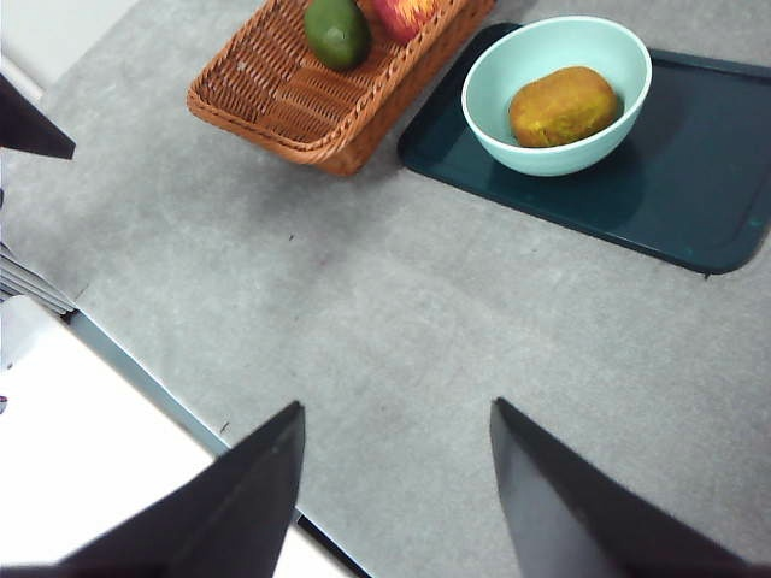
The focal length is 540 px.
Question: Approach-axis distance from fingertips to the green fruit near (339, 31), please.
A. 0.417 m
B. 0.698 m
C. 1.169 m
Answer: A. 0.417 m

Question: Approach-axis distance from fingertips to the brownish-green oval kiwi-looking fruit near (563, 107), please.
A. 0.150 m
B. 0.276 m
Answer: B. 0.276 m

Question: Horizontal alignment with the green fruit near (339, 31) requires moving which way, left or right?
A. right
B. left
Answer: B. left

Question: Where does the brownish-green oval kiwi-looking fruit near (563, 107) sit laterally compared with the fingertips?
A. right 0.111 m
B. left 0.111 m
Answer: A. right 0.111 m

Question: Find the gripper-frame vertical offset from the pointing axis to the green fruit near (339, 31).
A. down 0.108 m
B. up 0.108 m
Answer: B. up 0.108 m

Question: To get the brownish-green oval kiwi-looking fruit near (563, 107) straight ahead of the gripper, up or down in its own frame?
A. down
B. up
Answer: B. up

